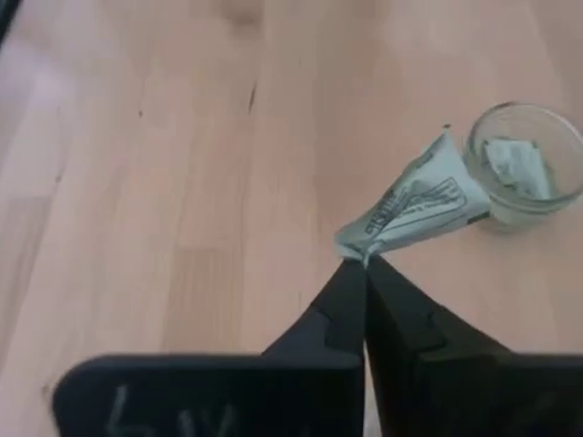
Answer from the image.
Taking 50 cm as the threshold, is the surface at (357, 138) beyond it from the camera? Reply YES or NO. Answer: NO
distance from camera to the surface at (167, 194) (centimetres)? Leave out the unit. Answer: 28.7
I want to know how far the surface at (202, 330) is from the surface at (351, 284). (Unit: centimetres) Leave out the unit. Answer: 18.0
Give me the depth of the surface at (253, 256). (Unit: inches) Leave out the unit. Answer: 10.2
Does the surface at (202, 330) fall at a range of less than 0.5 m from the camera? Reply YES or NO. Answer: YES
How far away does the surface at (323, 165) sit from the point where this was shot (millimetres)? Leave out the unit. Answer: 283
